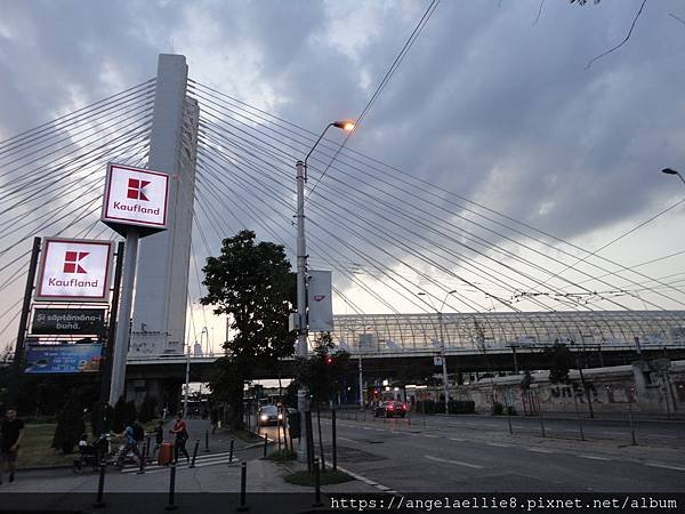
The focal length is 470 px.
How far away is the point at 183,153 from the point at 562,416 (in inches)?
1594

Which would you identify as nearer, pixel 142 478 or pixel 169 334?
pixel 142 478

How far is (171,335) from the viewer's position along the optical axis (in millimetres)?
70812

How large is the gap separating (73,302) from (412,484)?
2427cm

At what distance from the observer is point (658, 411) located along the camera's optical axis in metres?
33.8

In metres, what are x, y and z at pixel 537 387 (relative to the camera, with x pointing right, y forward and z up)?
(20.39, 49.25, -13.69)

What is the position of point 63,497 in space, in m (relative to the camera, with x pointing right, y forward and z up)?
(-7.34, 12.37, -6.32)

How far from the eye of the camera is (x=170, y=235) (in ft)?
214

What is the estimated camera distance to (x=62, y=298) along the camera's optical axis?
91.9ft

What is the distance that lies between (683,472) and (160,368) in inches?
2908

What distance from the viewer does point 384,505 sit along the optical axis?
9766 millimetres

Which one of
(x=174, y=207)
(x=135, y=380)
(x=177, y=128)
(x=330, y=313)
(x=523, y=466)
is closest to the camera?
(x=523, y=466)

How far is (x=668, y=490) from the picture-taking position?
998 centimetres

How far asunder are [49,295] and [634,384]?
41411 mm

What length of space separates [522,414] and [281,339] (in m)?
28.9

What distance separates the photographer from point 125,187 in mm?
32656

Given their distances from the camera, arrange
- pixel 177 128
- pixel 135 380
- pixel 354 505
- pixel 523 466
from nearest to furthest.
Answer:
pixel 354 505 → pixel 523 466 → pixel 177 128 → pixel 135 380

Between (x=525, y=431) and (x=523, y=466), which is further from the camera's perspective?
(x=525, y=431)

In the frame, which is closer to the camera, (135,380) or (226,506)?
(226,506)

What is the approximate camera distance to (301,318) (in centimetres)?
1695

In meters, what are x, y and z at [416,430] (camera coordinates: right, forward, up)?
(5.12, 32.72, -12.04)

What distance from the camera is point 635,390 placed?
36.2 m

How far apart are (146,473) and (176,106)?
30513 mm
